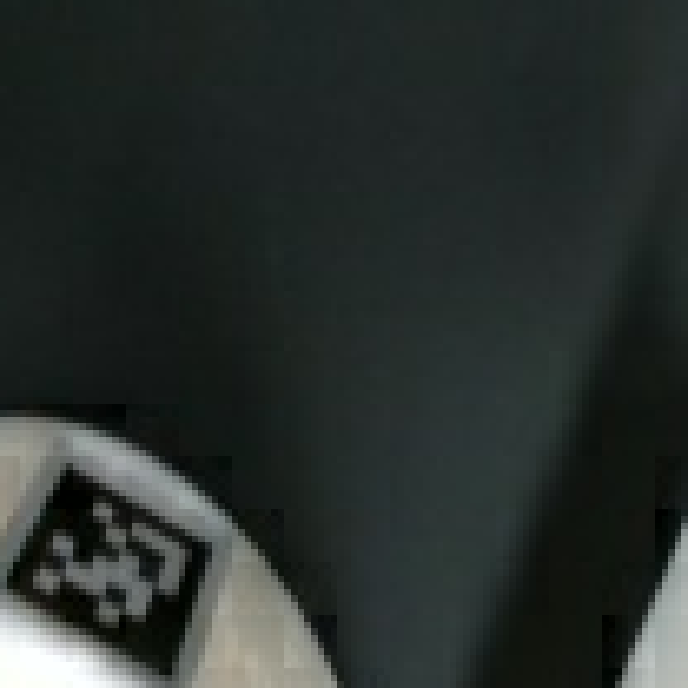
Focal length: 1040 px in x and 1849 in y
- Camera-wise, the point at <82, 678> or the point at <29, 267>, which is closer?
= point at <82, 678>
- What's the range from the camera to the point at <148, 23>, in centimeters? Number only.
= 14.3
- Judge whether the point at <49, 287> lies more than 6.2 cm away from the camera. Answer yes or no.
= Yes
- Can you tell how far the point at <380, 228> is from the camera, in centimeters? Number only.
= 14.4
